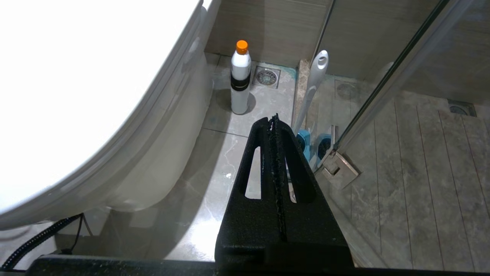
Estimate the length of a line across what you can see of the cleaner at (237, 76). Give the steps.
Physical size ≈ 5.8 cm
Opposite edges: (230, 76), (250, 77)
Size in the image = √((250 − 230)² + (77 − 76)²) = 20 px
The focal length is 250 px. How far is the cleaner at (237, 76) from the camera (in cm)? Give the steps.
Depth = focal length × physical size ÷ size in the image = 250 × 5.8 ÷ 20 = 72.5 cm
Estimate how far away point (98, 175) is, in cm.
34.2
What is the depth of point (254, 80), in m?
0.938
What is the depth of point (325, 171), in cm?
49.1
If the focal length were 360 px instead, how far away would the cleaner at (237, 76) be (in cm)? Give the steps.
Depth = focal length × physical size ÷ size in the image = 360 × 5.8 ÷ 20 = 104.4 cm
